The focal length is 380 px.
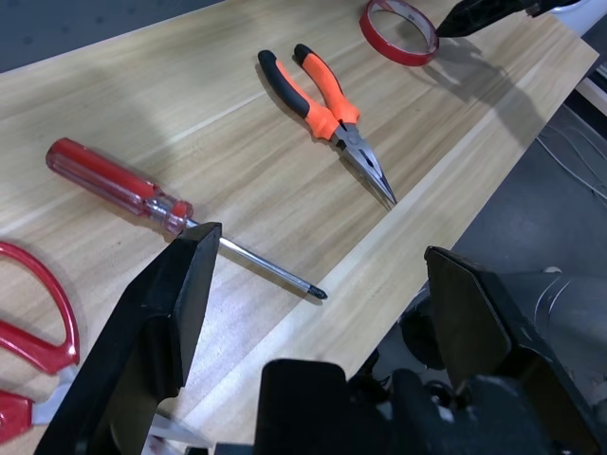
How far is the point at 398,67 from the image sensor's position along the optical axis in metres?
0.352

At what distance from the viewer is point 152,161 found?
250mm

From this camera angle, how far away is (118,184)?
0.203m

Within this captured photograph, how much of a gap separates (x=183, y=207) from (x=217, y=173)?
50 mm

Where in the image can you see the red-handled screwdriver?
(115, 185)

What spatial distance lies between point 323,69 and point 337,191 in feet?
0.353

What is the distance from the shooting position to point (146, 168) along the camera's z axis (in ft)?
0.806

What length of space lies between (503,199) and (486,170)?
1.031 m

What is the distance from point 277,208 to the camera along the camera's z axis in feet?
0.829

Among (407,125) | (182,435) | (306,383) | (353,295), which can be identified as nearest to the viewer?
(306,383)

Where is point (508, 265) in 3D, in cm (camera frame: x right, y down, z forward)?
(61.8, 9.7, 108.9)

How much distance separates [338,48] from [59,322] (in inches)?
12.31

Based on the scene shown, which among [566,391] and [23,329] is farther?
[23,329]

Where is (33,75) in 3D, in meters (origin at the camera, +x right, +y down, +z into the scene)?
(-0.183, -0.109, 0.253)

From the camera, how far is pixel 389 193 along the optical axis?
0.894 feet

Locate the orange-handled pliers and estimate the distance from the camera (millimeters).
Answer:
(322, 90), 302 millimeters

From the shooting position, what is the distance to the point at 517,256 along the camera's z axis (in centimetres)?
111.3

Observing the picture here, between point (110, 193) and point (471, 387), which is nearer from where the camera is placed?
point (471, 387)

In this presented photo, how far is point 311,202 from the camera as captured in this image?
261 mm
